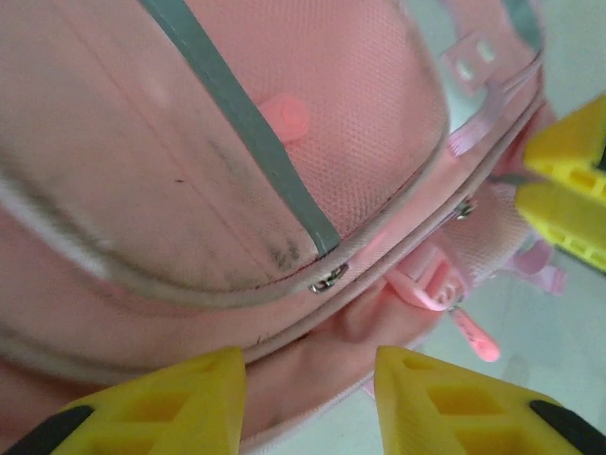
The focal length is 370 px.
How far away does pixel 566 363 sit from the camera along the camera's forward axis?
369 mm

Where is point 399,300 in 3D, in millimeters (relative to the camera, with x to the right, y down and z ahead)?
(45, 34, 175)

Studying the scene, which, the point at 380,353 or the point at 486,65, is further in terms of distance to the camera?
the point at 486,65

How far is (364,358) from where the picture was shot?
14.4 cm

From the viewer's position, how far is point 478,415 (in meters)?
0.060

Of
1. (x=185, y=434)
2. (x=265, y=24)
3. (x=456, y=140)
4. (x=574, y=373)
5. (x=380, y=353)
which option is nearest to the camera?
(x=185, y=434)

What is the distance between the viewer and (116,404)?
6.5 centimetres

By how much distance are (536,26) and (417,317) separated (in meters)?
0.213

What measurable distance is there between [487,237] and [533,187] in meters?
0.039

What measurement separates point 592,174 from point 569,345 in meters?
0.311

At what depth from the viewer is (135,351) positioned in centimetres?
9.7

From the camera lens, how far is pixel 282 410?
0.388 feet

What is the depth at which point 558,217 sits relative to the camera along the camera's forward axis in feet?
0.657

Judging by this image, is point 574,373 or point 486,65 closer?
point 486,65

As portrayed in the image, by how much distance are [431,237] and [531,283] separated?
0.719 feet

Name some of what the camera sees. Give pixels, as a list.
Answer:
- metal zip slider [329, 278]
- bag [142, 142]

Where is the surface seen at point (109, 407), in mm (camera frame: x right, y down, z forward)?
(-34, 31, 64)

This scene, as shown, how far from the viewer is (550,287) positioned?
1.181 ft
